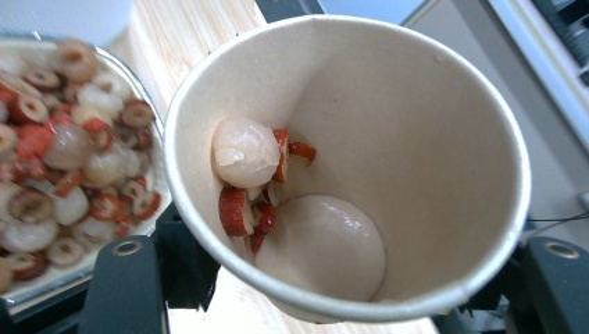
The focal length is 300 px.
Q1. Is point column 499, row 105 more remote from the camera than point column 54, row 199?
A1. No

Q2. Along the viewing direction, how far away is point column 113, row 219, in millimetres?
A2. 163 mm

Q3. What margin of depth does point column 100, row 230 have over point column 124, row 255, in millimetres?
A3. 99 mm

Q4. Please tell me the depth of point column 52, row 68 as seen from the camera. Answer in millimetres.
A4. 179 mm

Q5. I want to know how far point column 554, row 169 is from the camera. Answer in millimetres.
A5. 1108 mm

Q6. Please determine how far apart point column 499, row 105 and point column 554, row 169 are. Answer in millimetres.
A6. 1381 mm

